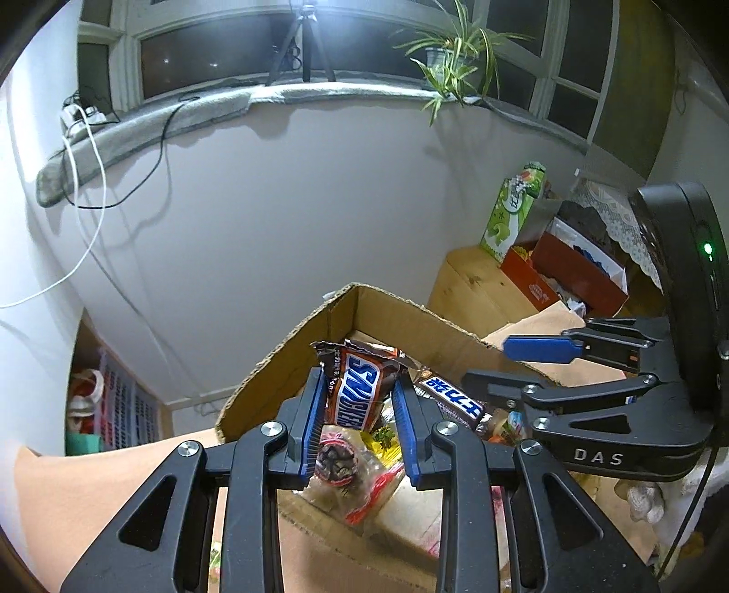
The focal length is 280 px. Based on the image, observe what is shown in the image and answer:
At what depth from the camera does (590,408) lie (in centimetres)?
8.2

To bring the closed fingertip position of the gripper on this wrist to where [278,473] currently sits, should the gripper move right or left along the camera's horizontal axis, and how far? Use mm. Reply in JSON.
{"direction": "left", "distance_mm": 21}

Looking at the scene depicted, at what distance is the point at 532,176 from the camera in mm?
608

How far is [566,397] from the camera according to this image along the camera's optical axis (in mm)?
90

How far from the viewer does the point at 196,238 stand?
0.45 meters

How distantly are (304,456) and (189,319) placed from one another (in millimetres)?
621

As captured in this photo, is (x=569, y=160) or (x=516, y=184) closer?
(x=516, y=184)

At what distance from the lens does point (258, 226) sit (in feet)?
1.61

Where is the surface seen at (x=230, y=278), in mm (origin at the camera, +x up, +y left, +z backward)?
(52, 270, -543)

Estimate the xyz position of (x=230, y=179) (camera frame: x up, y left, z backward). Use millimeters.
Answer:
(207, 217, -404)

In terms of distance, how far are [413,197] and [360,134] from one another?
0.20 metres

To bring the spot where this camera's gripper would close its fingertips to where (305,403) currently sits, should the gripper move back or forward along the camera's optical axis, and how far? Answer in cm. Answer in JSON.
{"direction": "back", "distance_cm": 4.0}

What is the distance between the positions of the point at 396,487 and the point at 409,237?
609 mm

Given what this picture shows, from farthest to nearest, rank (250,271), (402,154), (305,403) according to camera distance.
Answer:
(250,271), (402,154), (305,403)

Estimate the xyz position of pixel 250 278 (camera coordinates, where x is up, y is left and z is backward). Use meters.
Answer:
(0.053, 0.231, -0.566)

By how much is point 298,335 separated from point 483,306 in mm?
621

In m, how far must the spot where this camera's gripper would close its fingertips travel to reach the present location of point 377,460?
0.09

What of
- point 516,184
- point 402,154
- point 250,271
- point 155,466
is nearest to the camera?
point 155,466

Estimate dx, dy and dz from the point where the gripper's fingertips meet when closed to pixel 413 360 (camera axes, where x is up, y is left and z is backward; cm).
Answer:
(-1.8, -4.9, -11.8)

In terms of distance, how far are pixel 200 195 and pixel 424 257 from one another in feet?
1.92

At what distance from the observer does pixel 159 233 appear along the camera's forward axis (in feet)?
1.32

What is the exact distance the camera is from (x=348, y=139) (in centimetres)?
43.9

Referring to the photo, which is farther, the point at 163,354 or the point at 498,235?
the point at 498,235

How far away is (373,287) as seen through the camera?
0.23 meters

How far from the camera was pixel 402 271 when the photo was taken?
76.6cm

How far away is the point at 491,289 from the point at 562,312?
0.40 meters

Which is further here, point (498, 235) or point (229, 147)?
point (498, 235)
